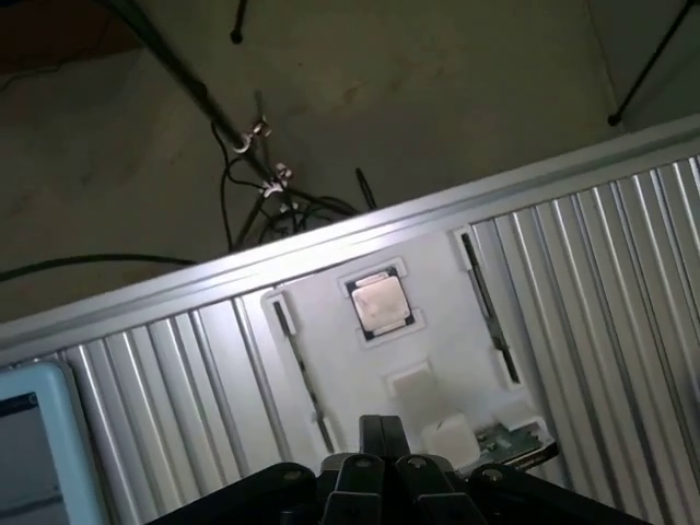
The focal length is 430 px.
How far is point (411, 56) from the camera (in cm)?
127.4
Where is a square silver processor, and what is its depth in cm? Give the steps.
Location: (380, 301)
Endpoints: (371, 276), (391, 331)
Size in pixels = sqrt((391 - 371)**2 + (331 - 276)**2) = 59 px
True size ~ 5.0 cm
Depth = focal length * true size / size in pixels = 430 * 5.0 / 59 = 36.4 cm
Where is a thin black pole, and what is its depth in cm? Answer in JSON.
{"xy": [616, 117], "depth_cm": 126.4}
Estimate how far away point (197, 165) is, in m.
1.237
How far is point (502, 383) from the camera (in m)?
0.382
